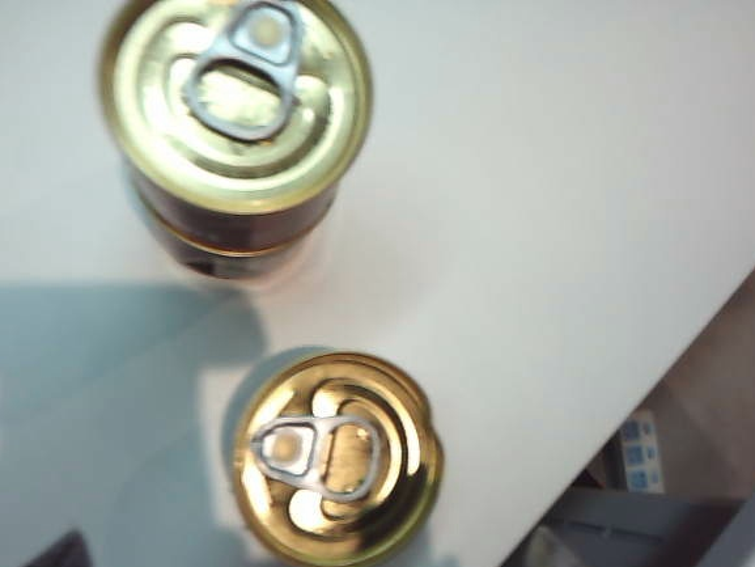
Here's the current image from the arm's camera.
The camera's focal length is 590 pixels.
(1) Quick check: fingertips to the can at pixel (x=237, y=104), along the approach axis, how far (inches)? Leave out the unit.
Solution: 2.3
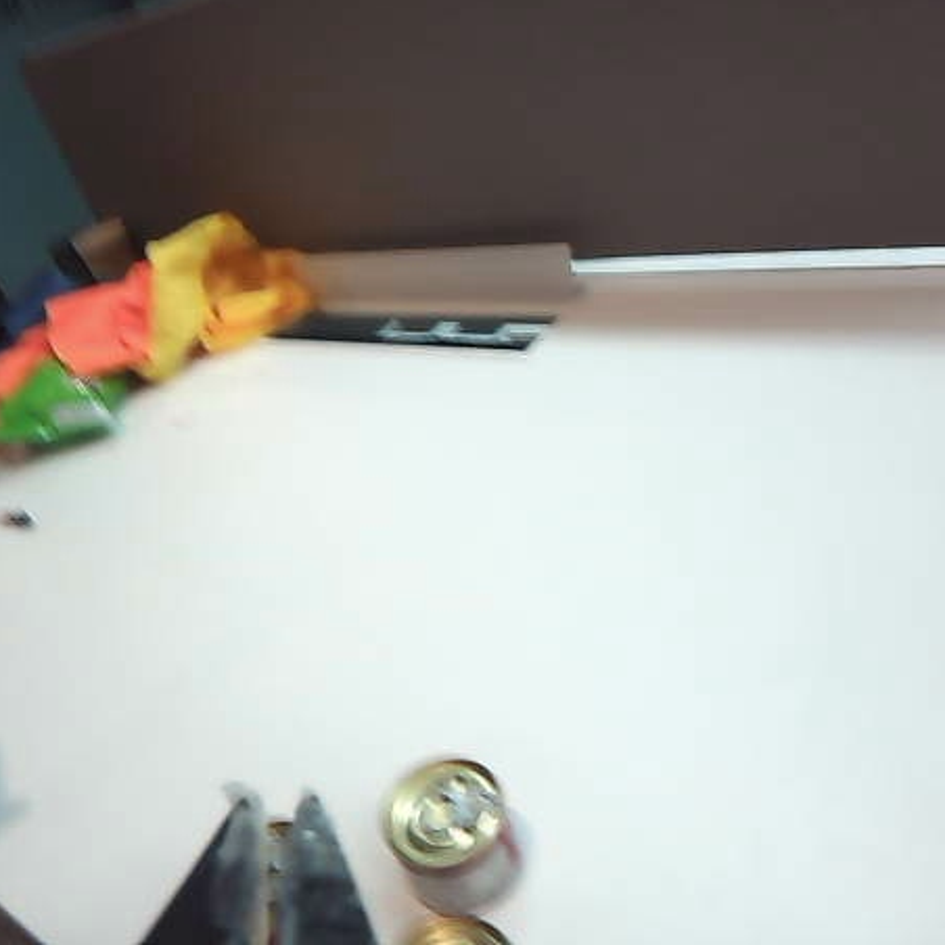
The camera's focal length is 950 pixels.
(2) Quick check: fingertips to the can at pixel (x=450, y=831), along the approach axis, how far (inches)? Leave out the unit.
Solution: 7.8
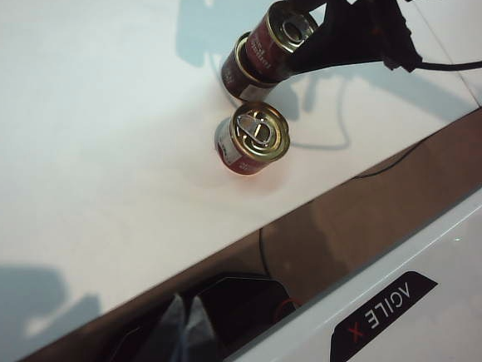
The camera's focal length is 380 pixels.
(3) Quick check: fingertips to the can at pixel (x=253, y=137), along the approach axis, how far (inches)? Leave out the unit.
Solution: 8.3
